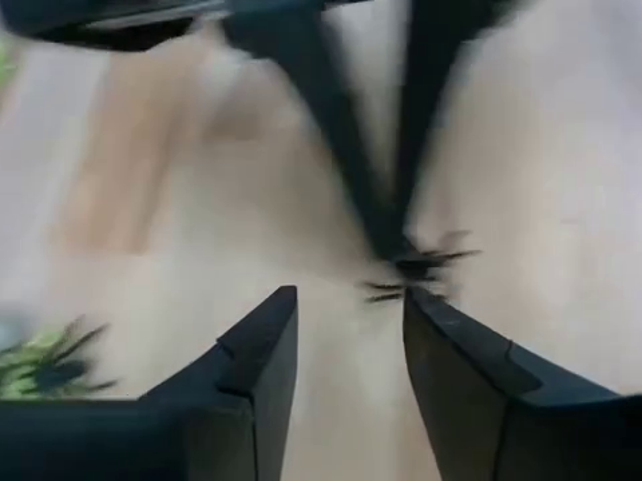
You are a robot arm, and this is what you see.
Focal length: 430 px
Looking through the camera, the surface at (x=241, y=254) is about 15 centimetres away.
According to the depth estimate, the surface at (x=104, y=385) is 14 centimetres from the camera.
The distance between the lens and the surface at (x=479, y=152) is 15 centimetres.
